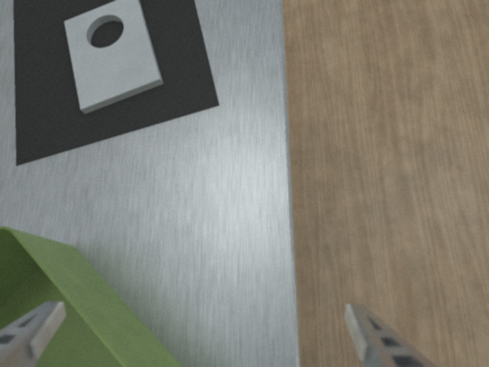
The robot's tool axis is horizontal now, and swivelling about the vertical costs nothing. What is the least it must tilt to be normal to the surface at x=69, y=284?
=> About 0°.
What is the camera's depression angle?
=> About 69°.
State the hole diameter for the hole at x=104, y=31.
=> About 0.040m.
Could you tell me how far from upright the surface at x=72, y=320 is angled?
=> About 90°.
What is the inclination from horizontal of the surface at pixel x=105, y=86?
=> About 0°.
